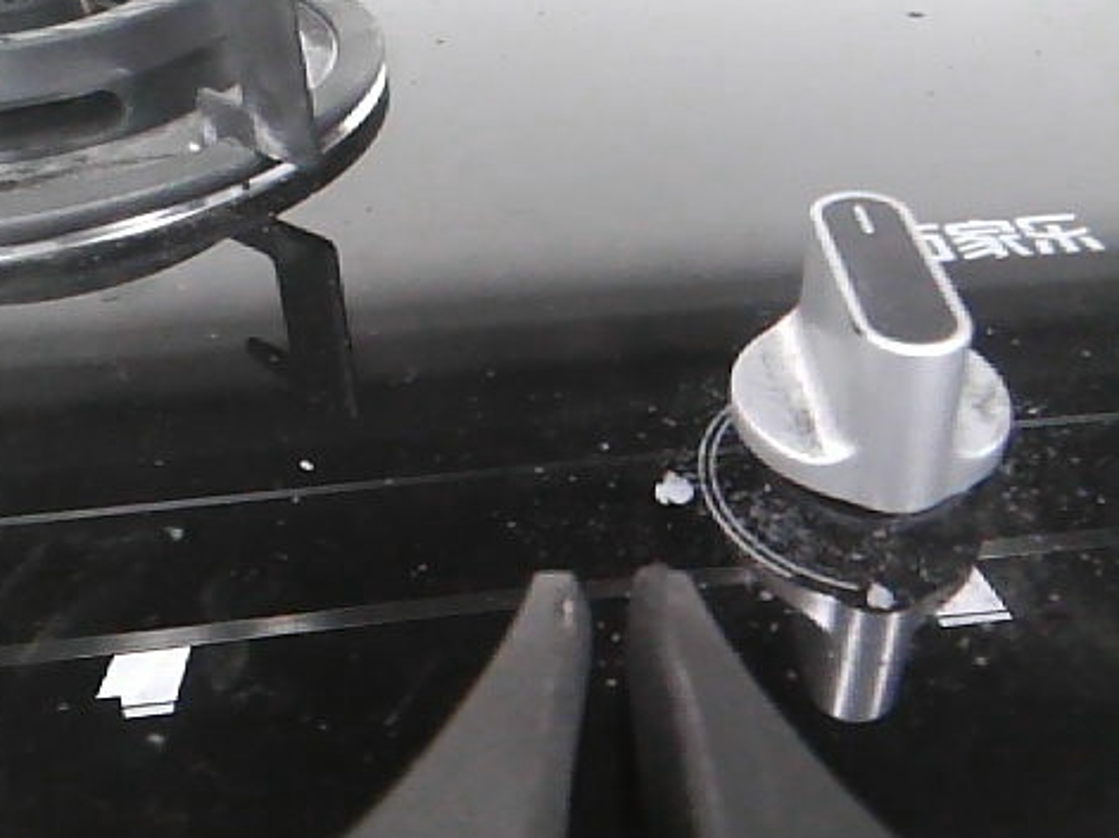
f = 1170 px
Set the gripper width for the silver stove knob @ <865, 397>: how wide is it? Reply in plain English. -> It's about 3.7 cm across.
i need the depth for the silver stove knob @ <865, 397>
Reply in plain English. -> I'd say 16.2 cm.
